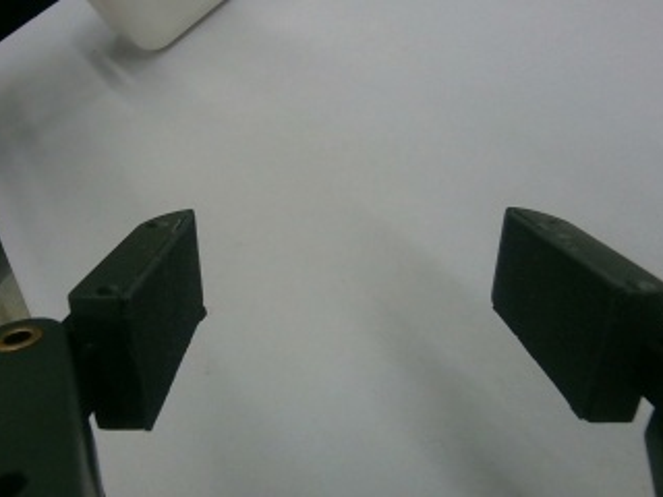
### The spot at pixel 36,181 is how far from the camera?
About 29.9 centimeters

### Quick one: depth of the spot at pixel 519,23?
About 23.8 centimeters

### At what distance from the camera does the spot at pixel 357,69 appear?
About 25.8 centimeters

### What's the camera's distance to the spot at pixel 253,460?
About 15.9 centimeters

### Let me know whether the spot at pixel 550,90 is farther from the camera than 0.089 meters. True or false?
True

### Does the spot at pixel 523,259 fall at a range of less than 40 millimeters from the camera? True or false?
False

